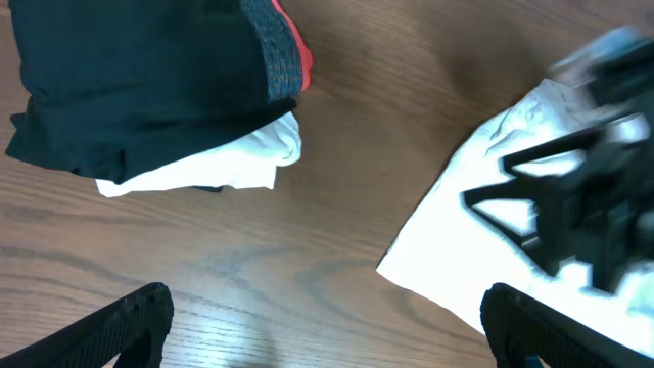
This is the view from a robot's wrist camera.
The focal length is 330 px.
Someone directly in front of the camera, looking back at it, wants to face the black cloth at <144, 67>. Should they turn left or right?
right
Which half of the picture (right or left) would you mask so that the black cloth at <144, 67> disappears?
left
